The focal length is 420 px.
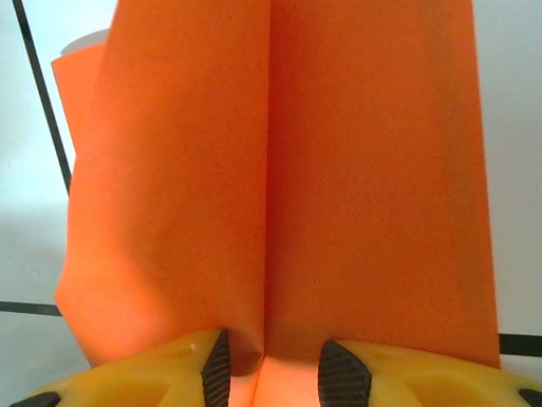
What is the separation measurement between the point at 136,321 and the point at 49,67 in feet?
0.211

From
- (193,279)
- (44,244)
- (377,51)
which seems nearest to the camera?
(377,51)

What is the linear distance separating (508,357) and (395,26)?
0.056 metres

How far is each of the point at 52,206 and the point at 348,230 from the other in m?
0.084

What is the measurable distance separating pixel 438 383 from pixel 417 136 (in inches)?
1.65

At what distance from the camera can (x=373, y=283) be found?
0.248ft

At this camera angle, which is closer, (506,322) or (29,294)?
(506,322)

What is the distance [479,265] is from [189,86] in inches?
2.23

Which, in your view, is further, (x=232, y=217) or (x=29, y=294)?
(x=29, y=294)

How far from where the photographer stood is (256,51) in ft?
0.238

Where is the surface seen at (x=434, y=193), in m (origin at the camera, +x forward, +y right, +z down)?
(0.066, 0.026, -0.002)

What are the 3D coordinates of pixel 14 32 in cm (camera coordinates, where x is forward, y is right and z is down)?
(10.3, -6.4, -4.3)

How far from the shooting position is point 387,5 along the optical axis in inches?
2.42

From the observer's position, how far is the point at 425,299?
0.234ft

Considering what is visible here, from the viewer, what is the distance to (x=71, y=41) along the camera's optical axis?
9.5 cm

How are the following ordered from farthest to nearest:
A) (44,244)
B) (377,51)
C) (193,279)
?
(44,244), (193,279), (377,51)

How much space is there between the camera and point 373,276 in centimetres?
7.5

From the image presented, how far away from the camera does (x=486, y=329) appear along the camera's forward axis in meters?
0.067

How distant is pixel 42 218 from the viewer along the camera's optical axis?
0.119 metres

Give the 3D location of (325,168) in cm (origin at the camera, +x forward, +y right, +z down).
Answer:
(7.4, 1.0, -0.6)

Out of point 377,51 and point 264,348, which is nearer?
point 377,51

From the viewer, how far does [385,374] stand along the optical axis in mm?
68
